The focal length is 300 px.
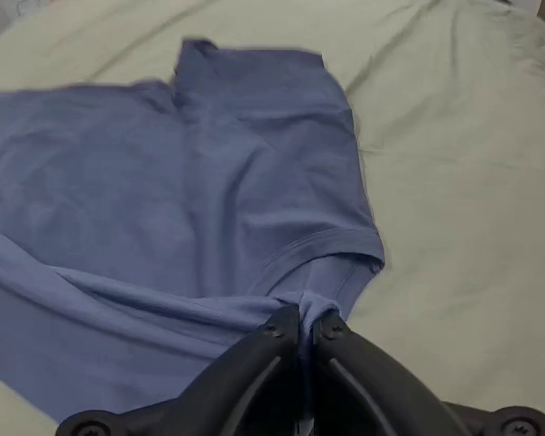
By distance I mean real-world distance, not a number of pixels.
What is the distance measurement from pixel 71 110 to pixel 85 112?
32 mm

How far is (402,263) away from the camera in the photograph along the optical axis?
8.30 inches

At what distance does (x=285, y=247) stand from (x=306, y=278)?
0.028 m

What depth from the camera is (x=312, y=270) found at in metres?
0.205

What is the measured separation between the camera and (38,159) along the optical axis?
0.947 feet

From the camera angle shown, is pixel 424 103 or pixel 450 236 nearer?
pixel 450 236

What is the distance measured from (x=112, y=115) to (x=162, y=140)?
97mm

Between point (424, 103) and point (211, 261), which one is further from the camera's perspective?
point (424, 103)

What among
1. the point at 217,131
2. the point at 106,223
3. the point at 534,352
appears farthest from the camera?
the point at 217,131

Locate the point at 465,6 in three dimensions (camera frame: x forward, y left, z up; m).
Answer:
(0.525, -0.486, 0.532)

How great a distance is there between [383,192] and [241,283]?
5.48 inches

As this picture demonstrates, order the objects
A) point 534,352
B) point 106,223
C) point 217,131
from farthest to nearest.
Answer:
point 217,131 → point 106,223 → point 534,352

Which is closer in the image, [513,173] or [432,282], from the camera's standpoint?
[432,282]

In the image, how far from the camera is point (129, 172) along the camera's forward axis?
26.9 cm

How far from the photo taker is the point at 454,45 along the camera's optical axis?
39.2cm

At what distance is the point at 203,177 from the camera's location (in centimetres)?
25.6

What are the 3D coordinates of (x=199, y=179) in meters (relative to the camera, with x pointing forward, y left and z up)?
(0.256, 0.064, 0.032)

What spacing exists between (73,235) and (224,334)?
6.70 inches

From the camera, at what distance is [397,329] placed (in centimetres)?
18.7

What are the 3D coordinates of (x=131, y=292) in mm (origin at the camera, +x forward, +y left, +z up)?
(177, 90, -49)

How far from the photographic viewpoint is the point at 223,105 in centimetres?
30.1

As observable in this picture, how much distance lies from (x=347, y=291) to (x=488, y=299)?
0.116m

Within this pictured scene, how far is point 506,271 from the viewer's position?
19.8 centimetres
